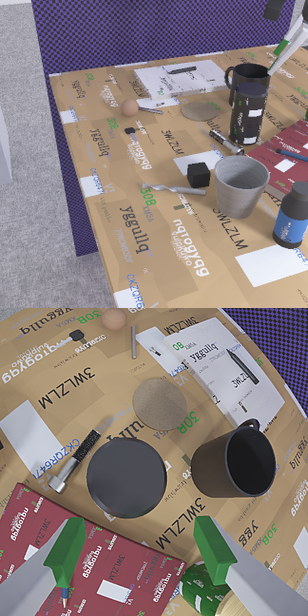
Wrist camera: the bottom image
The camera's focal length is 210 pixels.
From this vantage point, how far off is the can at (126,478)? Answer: about 16.3 cm
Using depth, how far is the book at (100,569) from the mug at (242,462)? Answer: about 26.1 cm
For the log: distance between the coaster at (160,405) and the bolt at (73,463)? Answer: about 15.4 cm
